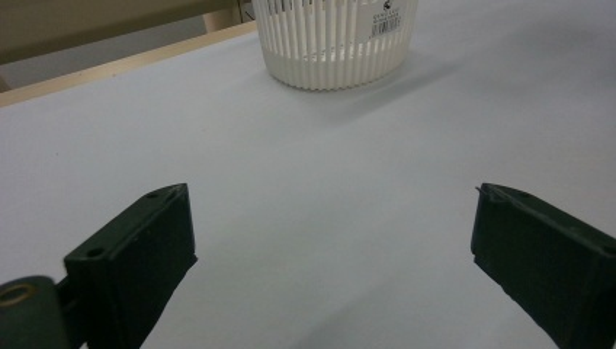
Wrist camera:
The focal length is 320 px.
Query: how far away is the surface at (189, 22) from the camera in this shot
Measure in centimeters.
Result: 182.1 centimeters
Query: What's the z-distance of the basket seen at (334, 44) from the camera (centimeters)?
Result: 26.3 centimeters
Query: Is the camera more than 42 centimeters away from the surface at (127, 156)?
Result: no
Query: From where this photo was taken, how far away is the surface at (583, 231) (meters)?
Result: 0.064 meters
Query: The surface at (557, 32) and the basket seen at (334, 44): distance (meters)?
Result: 0.298 meters
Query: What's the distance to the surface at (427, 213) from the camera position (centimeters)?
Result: 19.2 centimeters
